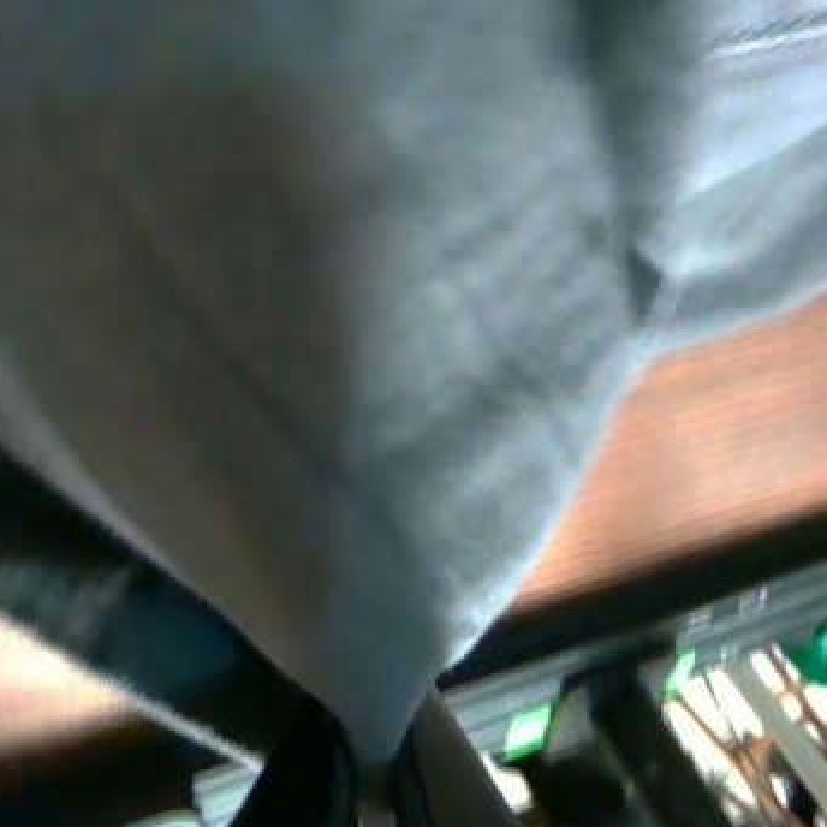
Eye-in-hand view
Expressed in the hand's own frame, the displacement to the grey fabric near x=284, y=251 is 0.02 m left, 0.04 m up and 0.07 m forward.
